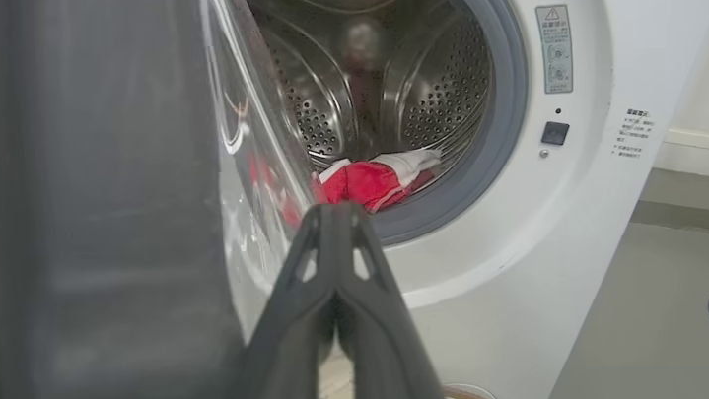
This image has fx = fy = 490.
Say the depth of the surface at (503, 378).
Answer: About 60.2 centimetres.
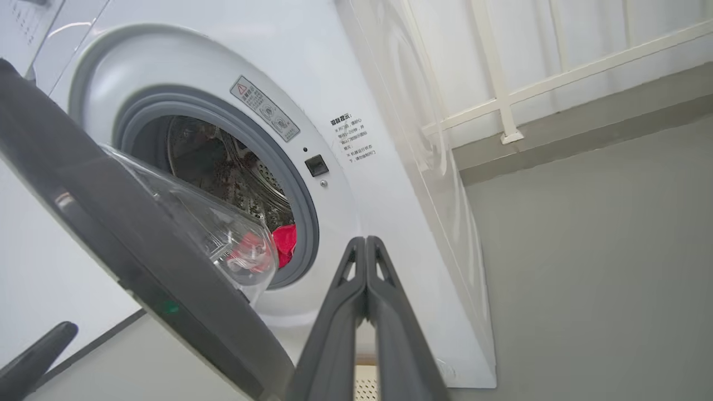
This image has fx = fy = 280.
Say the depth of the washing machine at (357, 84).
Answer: About 23.2 centimetres.
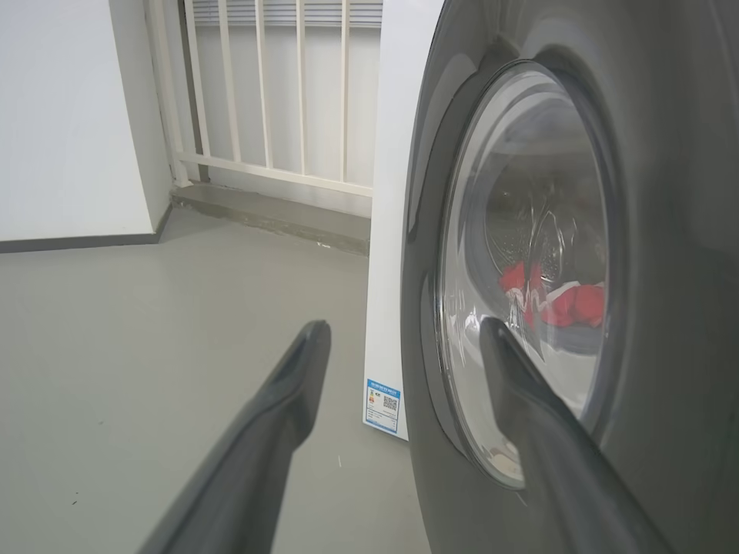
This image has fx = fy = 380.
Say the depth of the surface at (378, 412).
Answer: About 69.6 centimetres.
